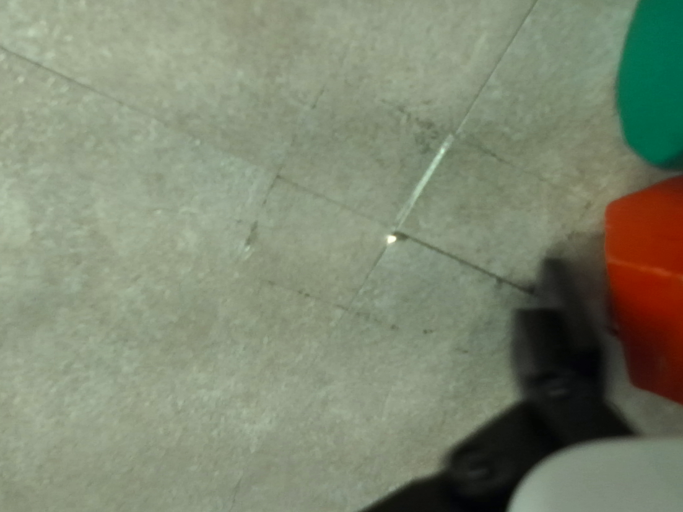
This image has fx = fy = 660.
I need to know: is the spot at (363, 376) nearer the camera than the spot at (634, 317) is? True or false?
false
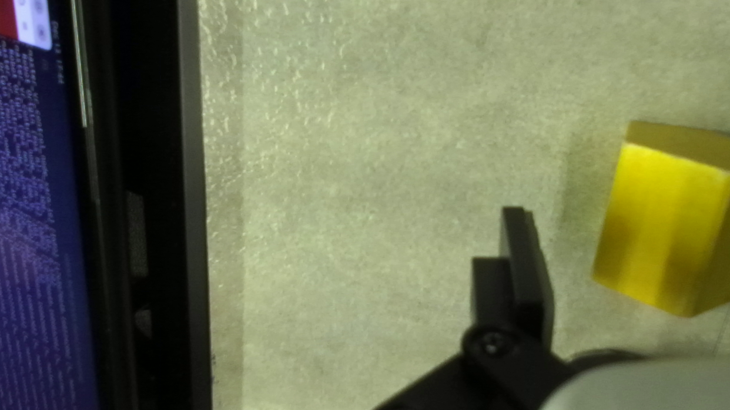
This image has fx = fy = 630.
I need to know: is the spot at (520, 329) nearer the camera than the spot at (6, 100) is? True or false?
true
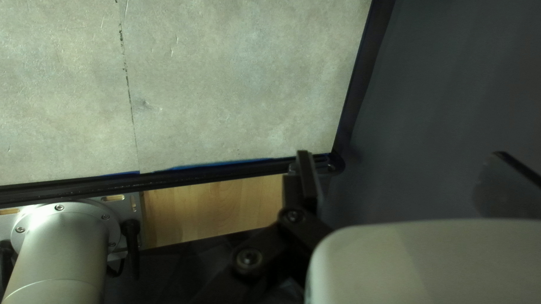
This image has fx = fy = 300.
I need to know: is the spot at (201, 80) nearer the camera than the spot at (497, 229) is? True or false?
false
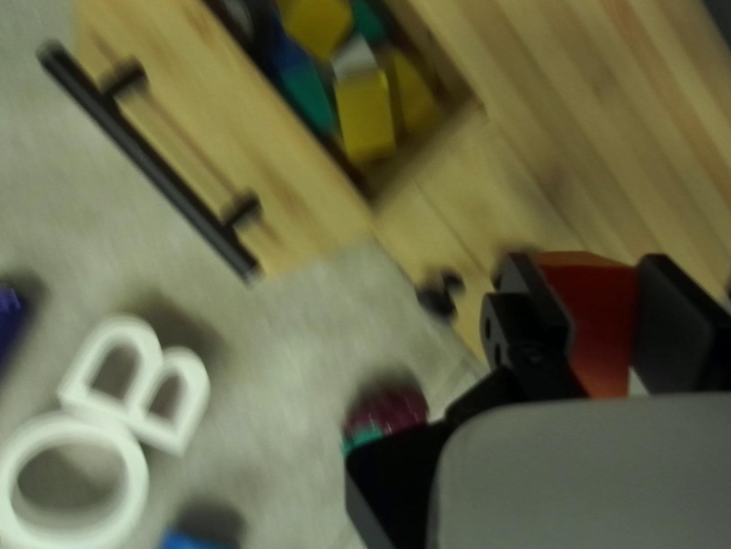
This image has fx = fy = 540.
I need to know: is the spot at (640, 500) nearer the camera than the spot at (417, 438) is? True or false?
true
